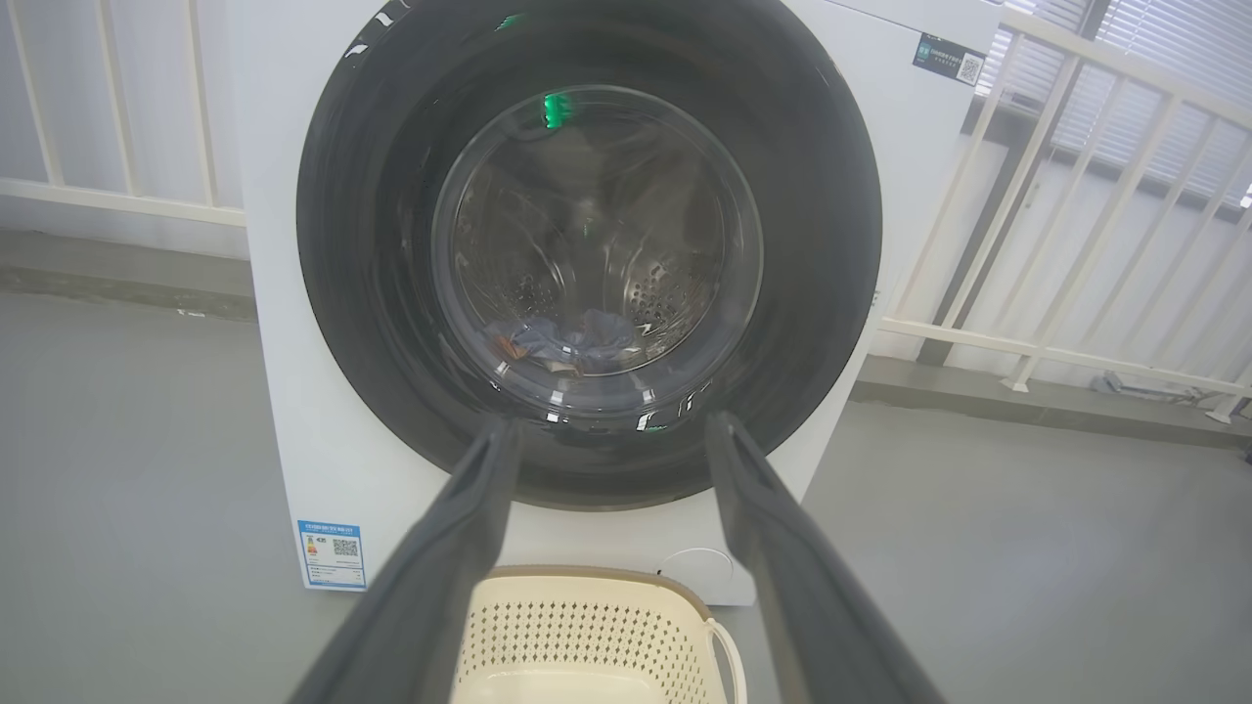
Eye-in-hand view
Teleop here, how wide is the blue label sticker at (328, 539) so I can set the jaws? Roughly is fine. Say it as you would aloud. Three inches.
Let me know the depth of the white railing at (1132, 355). Roughly is fine. Say it as you would aloud. Sixty-five inches.
Estimate the camera's range to the blue label sticker at (328, 539). Roughly is fine. Say it as you would aloud. Twenty-one inches.
